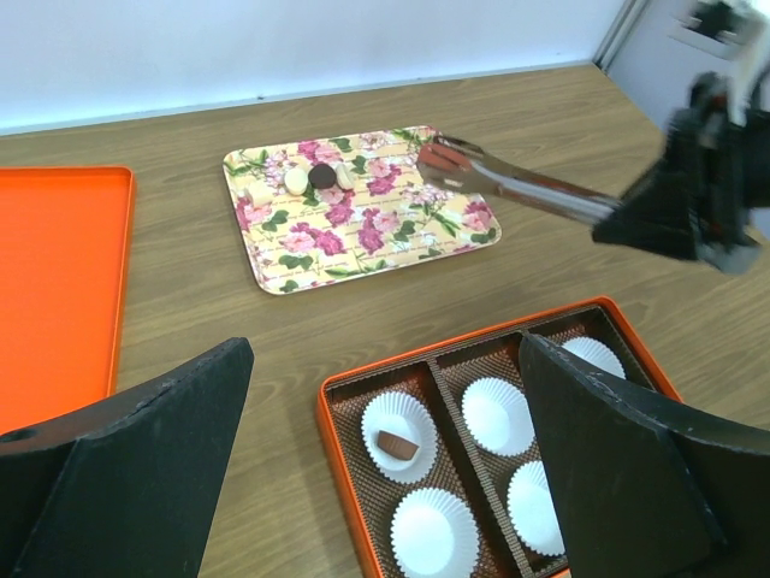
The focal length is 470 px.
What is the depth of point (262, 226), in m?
0.523
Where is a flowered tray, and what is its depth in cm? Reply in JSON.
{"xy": [332, 235], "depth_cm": 53.4}
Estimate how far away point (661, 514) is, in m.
0.074
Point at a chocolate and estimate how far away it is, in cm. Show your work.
Pixel: (400, 448)
Edge pixels: (378, 437), (413, 455)
Size in the image = √((413 - 378)² + (455 - 437)²) = 39 px
Real size ≈ 3.4 cm
Depth = focal length × real size / size in the image = 470 × 3.4 / 39 = 41.0 cm
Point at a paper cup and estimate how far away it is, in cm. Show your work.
Pixel: (434, 535)
Edge pixels: (391, 532), (477, 532)
Size in the image = 477 - 391 = 86 px
Real size ≈ 6.8 cm
Depth = focal length × real size / size in the image = 470 × 6.8 / 86 = 37.2 cm
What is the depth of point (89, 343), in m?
0.419
